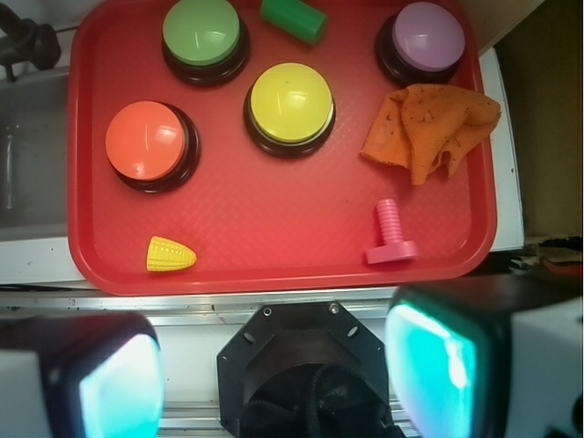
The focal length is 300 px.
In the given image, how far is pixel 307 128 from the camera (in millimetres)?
262

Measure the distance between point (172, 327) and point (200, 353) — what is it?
0.037 metres

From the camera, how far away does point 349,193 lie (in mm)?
293

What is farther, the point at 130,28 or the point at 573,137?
the point at 130,28

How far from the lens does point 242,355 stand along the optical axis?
26.3 centimetres

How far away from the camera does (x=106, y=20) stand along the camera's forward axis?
0.292m

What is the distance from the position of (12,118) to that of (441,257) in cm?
47.1

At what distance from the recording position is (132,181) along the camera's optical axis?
27.1cm

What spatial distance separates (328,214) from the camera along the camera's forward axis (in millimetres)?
292

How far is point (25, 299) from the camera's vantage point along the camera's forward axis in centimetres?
28.5

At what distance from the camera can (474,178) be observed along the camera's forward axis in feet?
0.960

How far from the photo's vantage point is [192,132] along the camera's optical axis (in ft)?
0.916

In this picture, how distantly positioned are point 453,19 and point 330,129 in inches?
6.31

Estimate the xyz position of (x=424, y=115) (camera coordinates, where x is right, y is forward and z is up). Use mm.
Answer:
(136, 272, 100)

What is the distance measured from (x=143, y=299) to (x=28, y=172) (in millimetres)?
182

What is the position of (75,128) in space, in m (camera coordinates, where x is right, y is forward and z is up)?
(-0.196, 0.279, 0.092)

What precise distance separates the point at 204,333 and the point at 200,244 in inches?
3.35

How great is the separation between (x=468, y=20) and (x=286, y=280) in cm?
31.8

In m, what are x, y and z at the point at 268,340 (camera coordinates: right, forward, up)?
(-0.008, 0.263, -0.103)
